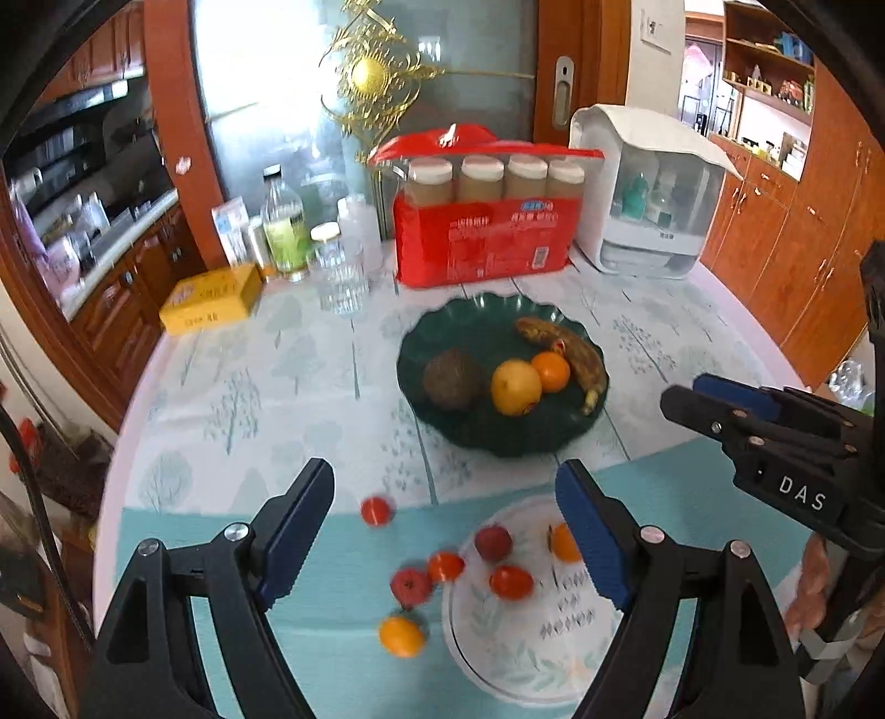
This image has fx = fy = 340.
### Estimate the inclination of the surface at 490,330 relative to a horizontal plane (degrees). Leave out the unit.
5

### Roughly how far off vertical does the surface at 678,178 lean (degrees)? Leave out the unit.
5

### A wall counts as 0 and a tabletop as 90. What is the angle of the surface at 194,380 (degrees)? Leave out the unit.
90

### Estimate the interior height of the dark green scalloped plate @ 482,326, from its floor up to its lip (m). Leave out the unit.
0.018

